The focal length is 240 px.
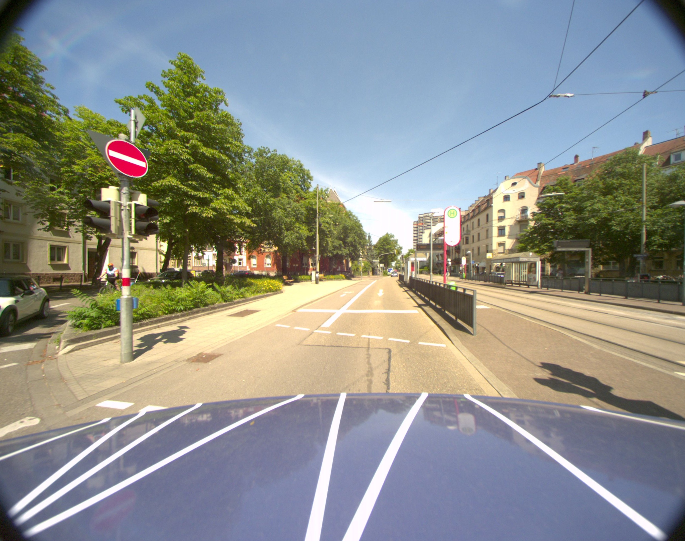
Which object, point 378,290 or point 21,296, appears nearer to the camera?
point 21,296

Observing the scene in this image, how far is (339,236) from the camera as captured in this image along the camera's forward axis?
3695 cm

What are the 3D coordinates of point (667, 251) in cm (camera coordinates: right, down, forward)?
(2768, -189, 2060)

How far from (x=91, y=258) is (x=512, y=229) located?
64124 millimetres

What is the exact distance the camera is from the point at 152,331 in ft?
21.1

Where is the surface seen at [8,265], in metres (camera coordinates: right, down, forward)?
(-24.85, -0.59, 17.85)

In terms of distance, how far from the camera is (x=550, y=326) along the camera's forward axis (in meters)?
8.04

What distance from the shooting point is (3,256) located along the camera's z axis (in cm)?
1753

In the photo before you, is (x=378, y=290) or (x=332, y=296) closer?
(x=332, y=296)

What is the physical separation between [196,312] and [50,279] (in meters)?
23.4

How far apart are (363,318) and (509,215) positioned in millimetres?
52336

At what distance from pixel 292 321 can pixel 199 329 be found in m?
2.80

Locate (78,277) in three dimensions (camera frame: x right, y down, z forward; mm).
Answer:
(-25069, 399, 22734)

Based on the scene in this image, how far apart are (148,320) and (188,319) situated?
1134 mm

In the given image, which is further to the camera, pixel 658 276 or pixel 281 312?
pixel 658 276

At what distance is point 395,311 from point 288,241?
1160 cm

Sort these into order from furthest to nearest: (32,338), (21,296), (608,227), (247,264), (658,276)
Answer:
(247,264) → (658,276) → (608,227) → (21,296) → (32,338)

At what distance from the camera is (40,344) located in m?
5.74

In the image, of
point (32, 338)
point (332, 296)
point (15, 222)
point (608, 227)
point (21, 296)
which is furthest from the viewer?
point (608, 227)

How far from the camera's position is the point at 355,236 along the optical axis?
3708 centimetres

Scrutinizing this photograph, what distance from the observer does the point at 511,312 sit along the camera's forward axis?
1081 centimetres

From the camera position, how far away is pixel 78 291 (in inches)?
684

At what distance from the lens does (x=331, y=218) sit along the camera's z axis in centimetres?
3662
